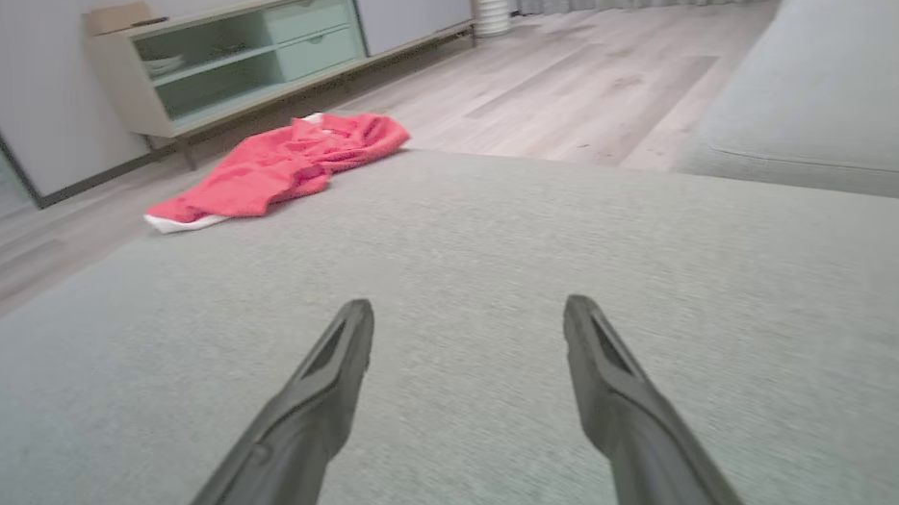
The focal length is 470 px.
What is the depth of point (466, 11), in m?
2.806
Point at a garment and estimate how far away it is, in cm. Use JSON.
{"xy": [279, 167], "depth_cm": 50.0}
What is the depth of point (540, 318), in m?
0.250
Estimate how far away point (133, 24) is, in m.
1.677
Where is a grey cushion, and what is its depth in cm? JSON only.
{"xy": [848, 324], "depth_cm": 21.0}
